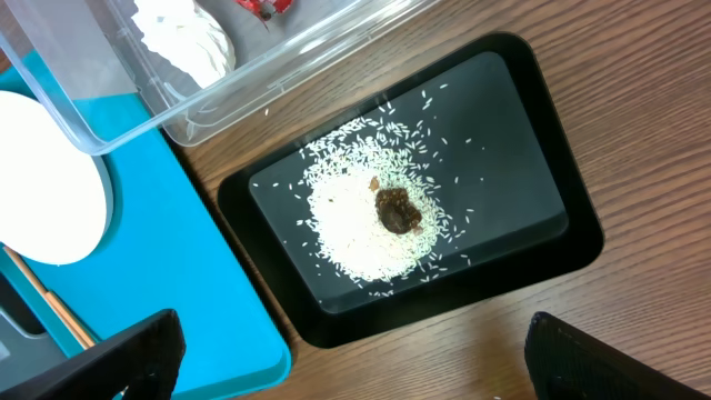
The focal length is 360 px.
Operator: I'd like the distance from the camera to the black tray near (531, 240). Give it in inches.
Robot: 12.2
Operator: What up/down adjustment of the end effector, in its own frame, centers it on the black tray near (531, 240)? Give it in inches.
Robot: down: 3.6
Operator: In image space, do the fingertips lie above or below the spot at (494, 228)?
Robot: below
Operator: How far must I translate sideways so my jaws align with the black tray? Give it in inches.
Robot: right: 6.1
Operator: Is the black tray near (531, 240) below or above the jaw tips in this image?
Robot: above
